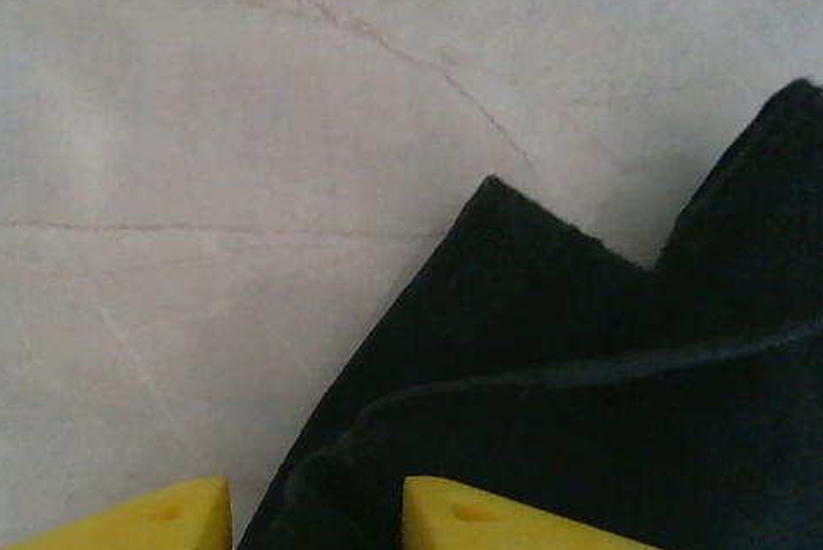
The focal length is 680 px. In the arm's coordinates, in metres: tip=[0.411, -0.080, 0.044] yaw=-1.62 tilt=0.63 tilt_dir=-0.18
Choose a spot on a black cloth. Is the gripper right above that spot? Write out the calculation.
Black cloth: pixel (679, 406)
Spot straight below the gripper: (317, 513)
Gap right in the image ≈ 0.053 m
Gap up in the image ≈ 0.014 m
Image right, in the arm's axes = (cos(yaw), sin(yaw)) = (cos(-1.62), sin(-1.62)) = (-0.049, -0.999)
Image up, in the arm's axes = (-sin(yaw), cos(yaw)) = (0.999, -0.049)
Move = gap right × image right + gap up × image up = 0.053 × (-0.049, -0.999) + 0.014 × (0.999, -0.049) = (0.011, -0.054) m
New position = tip + move = (0.411, -0.080) + (0.011, -0.054) = (0.422, -0.134) m
Length of the move = √(0.011² + (-0.054)²) = 0.055 m
Lined up (within 0.02 m)? 0.055 ≥ 0.02, so no
